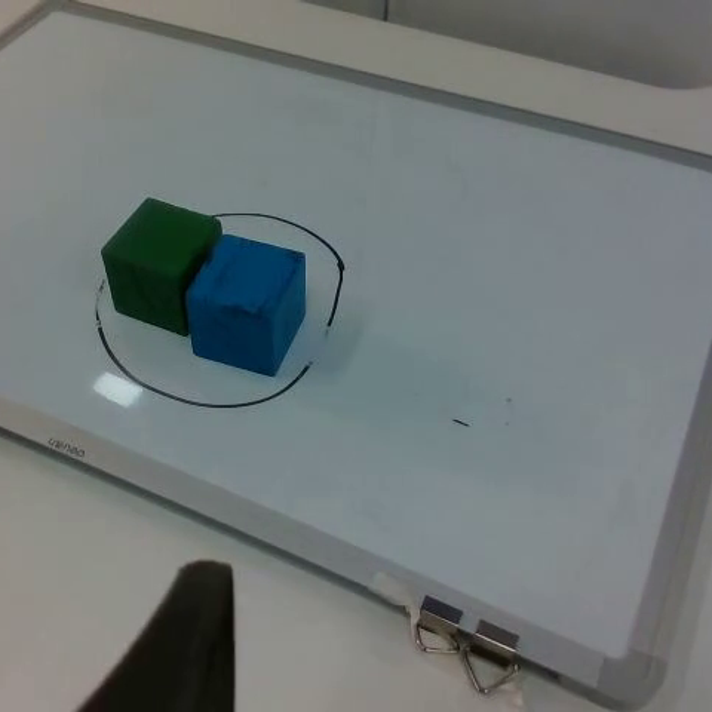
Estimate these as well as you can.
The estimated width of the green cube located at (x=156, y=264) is 53 mm.
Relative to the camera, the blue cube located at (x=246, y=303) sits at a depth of 453 mm.
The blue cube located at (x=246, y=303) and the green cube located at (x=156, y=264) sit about 58 mm from each other.
